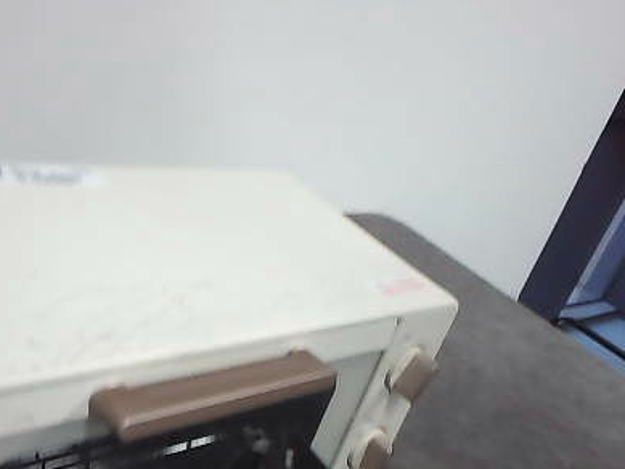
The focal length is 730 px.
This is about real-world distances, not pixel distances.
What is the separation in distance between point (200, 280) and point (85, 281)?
0.066 m

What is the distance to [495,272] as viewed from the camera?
5.560ft

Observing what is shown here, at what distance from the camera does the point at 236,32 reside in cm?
88.2

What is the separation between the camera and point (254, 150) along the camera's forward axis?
1.002 m

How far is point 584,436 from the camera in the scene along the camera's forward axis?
0.821 metres

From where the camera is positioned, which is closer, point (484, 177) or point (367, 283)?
point (367, 283)

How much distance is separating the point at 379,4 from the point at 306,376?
0.750 m

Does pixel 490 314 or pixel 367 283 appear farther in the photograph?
pixel 490 314

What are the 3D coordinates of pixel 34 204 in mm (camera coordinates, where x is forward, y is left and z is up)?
(426, 164, 18)

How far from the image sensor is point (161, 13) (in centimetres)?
80.4

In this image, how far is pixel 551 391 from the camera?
2.930 ft

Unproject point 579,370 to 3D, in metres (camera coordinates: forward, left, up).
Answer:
(0.970, -0.350, -0.179)

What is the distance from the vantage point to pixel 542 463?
0.745m

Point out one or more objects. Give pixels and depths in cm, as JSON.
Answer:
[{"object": "handle", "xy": [212, 392], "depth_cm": 34.2}, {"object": "oven", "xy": [105, 328], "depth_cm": 34.0}]

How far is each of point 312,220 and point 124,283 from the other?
0.198 meters

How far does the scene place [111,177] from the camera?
501 millimetres

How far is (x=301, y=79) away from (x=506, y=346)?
0.446m

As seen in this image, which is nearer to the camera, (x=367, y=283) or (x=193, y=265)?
(x=193, y=265)
